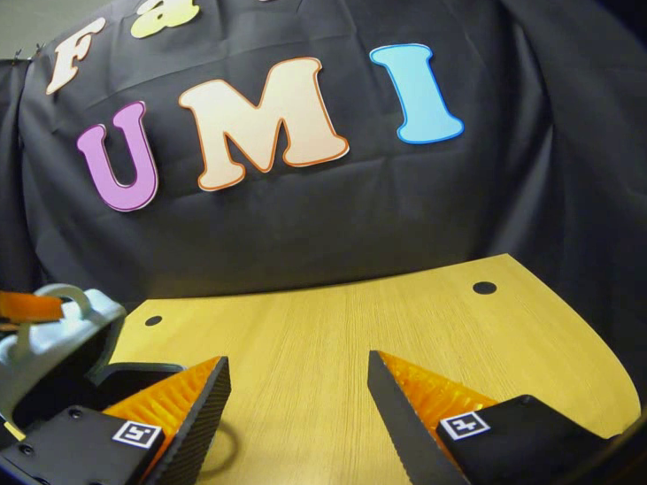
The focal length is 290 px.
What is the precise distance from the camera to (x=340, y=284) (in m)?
0.72

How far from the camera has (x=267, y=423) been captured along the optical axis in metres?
0.33

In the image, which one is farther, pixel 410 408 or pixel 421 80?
pixel 421 80

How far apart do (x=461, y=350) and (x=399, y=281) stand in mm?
291

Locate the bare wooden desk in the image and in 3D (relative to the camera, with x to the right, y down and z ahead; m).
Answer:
(402, 311), at (0.167, 0.162, 0.564)

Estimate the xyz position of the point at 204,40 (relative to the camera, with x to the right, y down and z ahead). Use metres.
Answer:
(-0.291, -0.600, 0.505)

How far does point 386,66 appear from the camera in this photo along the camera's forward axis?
53.4 centimetres

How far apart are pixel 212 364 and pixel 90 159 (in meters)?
0.84

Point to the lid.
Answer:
[38,342]

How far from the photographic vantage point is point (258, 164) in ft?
2.03

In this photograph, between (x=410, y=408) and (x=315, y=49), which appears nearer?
(x=410, y=408)

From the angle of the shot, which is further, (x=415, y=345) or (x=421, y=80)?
(x=421, y=80)

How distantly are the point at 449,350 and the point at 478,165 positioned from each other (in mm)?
485

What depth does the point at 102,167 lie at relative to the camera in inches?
23.40

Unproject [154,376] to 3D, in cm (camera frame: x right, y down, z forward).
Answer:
(-28.6, 26.9, 37.7)

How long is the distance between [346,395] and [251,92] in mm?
717

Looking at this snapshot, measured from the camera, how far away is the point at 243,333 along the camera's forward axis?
1.915ft

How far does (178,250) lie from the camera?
697 millimetres

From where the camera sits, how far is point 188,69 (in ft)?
1.74
